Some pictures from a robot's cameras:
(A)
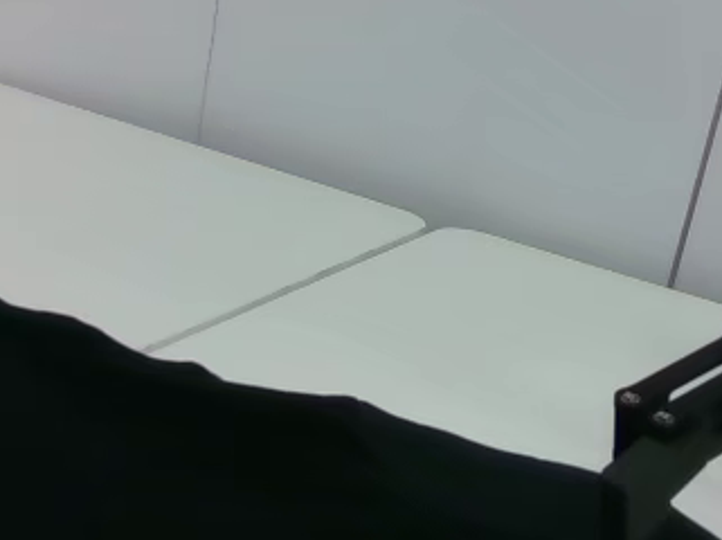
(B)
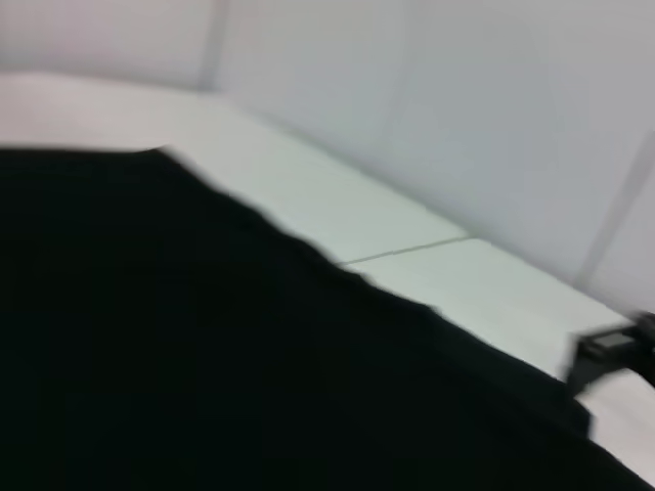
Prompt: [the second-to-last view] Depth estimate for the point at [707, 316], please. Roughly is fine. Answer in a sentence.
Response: It's roughly 86 centimetres from the lens.

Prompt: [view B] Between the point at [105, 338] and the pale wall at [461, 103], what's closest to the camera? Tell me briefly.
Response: Going with the point at [105, 338].

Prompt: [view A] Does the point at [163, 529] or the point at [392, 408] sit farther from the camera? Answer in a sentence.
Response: The farther one is the point at [392, 408].

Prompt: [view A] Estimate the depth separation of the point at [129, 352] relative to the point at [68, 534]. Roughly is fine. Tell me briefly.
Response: Estimated 15 centimetres.

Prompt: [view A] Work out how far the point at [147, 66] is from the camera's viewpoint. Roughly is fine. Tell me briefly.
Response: Somewhere near 104 centimetres.

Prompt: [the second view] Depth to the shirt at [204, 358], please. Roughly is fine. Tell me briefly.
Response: Around 42 centimetres.

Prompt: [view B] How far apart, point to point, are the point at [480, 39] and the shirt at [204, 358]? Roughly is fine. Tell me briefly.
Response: Roughly 70 centimetres.

